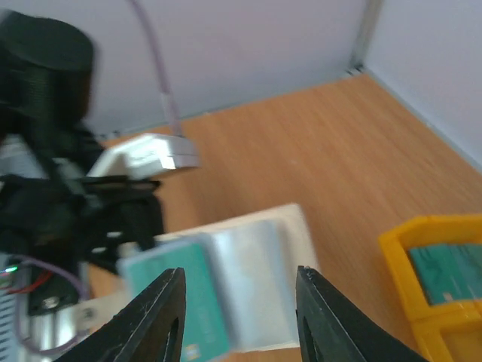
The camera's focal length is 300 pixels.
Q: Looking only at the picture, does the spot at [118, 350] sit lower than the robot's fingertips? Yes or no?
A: yes
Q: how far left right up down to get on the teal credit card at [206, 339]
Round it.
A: left by 2 cm, down by 13 cm
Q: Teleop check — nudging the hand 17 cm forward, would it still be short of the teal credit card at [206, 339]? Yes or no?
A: no
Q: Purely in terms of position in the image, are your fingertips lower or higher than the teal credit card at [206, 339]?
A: higher
